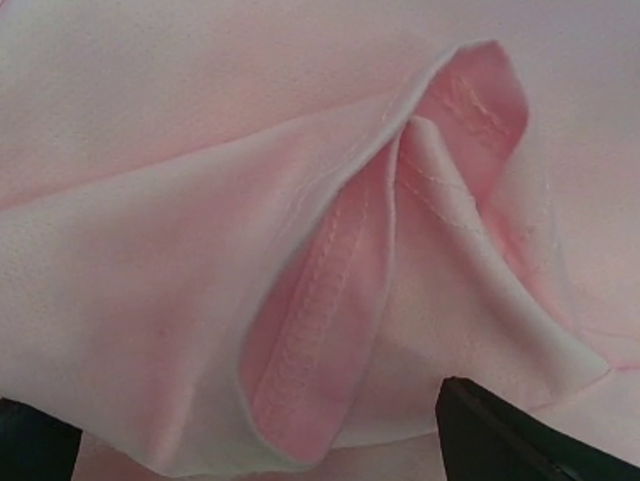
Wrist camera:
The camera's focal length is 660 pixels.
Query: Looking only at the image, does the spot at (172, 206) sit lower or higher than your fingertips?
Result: Higher.
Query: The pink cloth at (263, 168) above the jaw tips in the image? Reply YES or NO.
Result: YES.
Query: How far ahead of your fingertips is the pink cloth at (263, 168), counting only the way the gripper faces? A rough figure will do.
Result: Approx. 0.04 m.
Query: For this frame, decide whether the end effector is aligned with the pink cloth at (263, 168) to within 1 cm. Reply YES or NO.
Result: NO.
